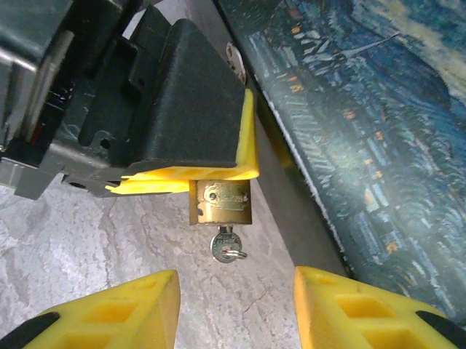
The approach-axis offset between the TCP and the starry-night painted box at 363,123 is 36 mm.
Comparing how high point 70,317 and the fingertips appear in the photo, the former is lower.
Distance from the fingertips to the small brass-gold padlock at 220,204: 37 mm.
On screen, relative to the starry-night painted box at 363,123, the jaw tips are lower.
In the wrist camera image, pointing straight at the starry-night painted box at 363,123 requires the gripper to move up.
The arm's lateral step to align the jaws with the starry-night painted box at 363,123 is 49 mm right.
